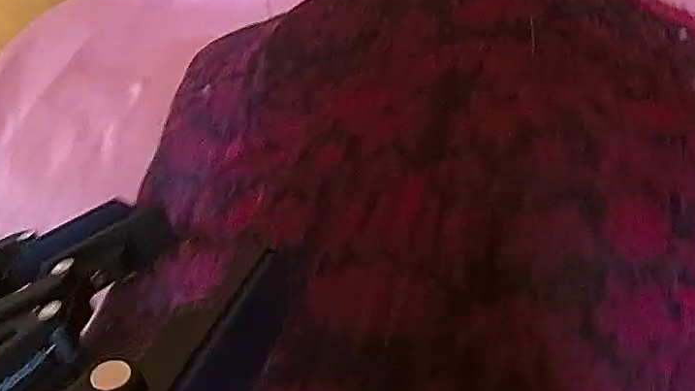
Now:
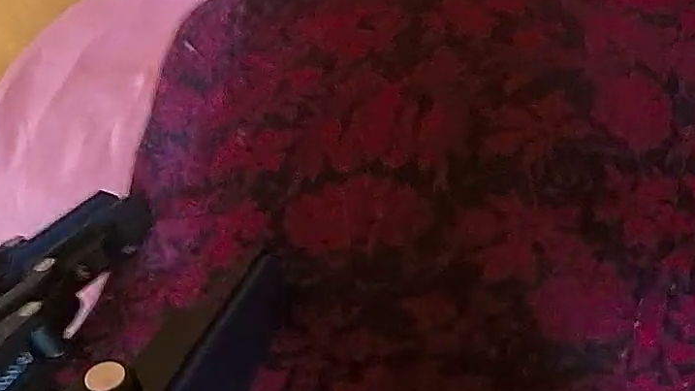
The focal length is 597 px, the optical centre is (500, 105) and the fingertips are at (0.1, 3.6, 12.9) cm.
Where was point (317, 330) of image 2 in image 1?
out of view
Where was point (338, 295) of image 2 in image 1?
[351, 372]
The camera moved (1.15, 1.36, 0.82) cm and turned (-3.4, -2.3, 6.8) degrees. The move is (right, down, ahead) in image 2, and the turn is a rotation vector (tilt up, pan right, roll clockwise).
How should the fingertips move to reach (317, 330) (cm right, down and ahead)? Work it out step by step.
Same point in image 1: out of view, so can't triangulate
Estimated depth ~ 10.9 cm
Right of the camera ~ -3.6 cm
Down from the camera ~ 4.5 cm
From the fingertips = (right, down, depth) - fingertips = (-3.6, 4.5, 10.9) - (0.1, 3.6, 12.9) = (-3.7, 0.9, -2.0) cm
Would closing now pinch that exact spot? maybe
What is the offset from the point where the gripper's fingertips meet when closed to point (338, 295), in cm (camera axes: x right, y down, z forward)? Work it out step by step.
Same point in image 1: (351, 372)
Lens distortion: large, but it has little effect on this depth
Without the rotation = (351, 372) rotated by (3.4, 2.3, -6.8) degrees = (409, 342)
Shift in x = 409 - 338 = 71 px
Pixels from centre = 409 - 500 = -91 px
Depth = (focal length * move right - pixels from centre * move ahead) / shift = (597 * 1.15 - (-91) * 0.82) / 71 = (686.55 - (-74.62)) / 71 = 761.17 / 71 = 10.7 cm
Right of the camera ~ -3.1 cm
Down from the camera ~ 3.6 cm
From the fingertips = (right, down, depth) - fingertips = (-3.1, 3.6, 10.7) - (0.1, 3.6, 12.9) = (-3.2, 0.0, -2.2) cm
Would closing now pinch that exact spot? maybe
